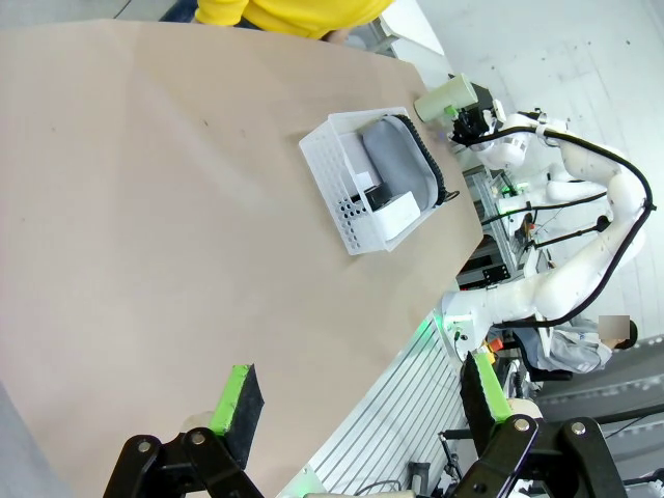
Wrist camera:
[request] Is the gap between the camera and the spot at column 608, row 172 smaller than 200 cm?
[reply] yes
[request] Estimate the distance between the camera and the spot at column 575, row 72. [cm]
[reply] 235.2 cm
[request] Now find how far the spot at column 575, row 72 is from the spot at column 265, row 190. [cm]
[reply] 311.6 cm
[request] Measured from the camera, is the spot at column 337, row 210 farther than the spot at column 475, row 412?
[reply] yes
